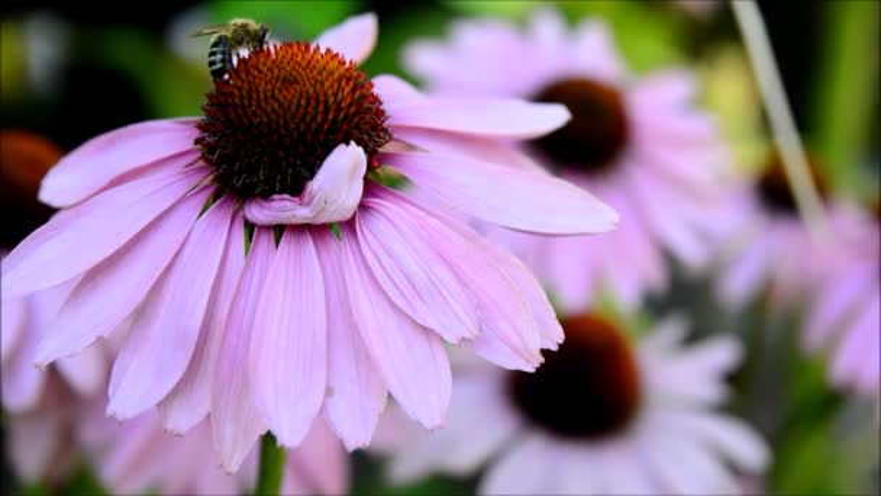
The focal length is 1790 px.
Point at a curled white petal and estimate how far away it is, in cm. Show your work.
Pixel: (318, 193)
Opposite edges: (257, 224), (365, 168)
Apparent size = √((365 − 257)² + (224 − 168)²) = 122 px
Actual size ≈ 1.8 cm
Depth = focal length × actual size ÷ apparent size = 1790 × 1.8 ÷ 122 = 26.4 cm
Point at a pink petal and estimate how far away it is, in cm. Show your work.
Pixel: (235, 361)
Opposite edges: (226, 469), (258, 228)
Apparent size = √((258 − 226)² + (469 − 228)²) = 243 px
Actual size ≈ 3.5 cm
Depth = focal length × actual size ÷ apparent size = 1790 × 3.5 ÷ 243 = 25.8 cm
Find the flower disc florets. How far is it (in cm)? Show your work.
Pixel: (287, 118)
Opposite edges: (202, 153), (371, 84)
Apparent size = √((371 − 202)² + (153 − 84)²) = 183 px
Actual size ≈ 3.0 cm
Depth = focal length × actual size ÷ apparent size = 1790 × 3.0 ÷ 183 = 29.3 cm
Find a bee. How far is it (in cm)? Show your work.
Pixel: (231, 42)
Opposite edges: (209, 55), (262, 23)
Apparent size = √((262 − 209)² + (55 − 23)²) = 62 px
Actual size ≈ 1.1 cm
Depth = focal length × actual size ÷ apparent size = 1790 × 1.1 ÷ 62 = 31.8 cm
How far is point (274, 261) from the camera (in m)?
0.270
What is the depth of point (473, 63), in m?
0.513
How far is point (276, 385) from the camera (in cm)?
25.5
